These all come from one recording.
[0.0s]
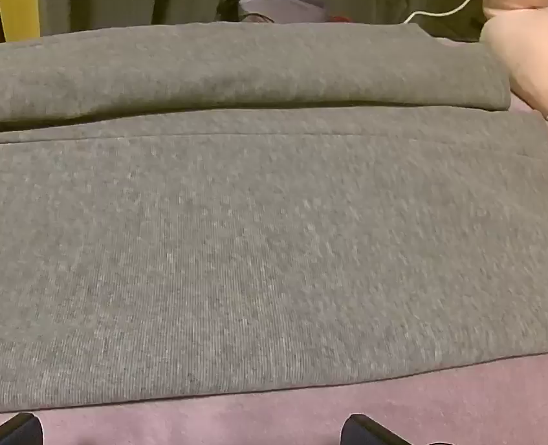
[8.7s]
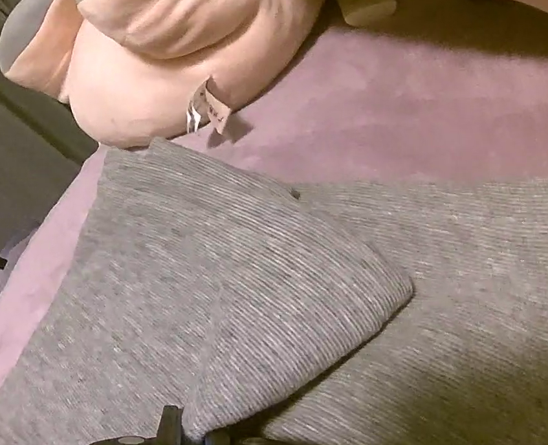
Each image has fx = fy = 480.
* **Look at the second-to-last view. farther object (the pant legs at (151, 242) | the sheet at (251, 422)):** pant legs
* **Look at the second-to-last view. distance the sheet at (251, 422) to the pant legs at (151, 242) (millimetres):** 109
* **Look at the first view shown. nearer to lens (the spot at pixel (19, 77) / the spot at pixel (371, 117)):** spot at pixel (19, 77)
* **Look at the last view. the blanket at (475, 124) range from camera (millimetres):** 185
